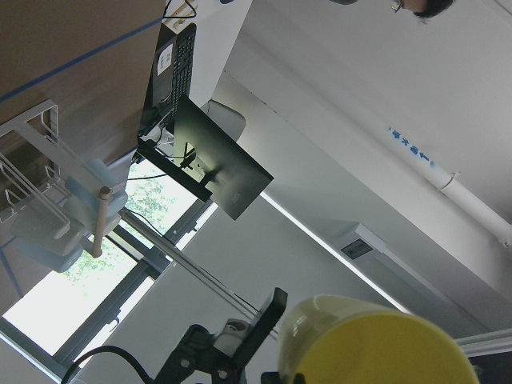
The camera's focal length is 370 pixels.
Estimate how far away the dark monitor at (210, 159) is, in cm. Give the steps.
Actual span ≈ 31.5 cm
Edges: (174, 124), (253, 199)
Span in pixels = sqrt((253 - 174)^2 + (199 - 124)^2) = 109 px
Depth = focal length * actual span / span in pixels = 370 * 31.5 / 109 = 106.9 cm
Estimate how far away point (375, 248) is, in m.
2.53
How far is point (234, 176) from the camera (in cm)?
106.1
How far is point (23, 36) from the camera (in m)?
0.44
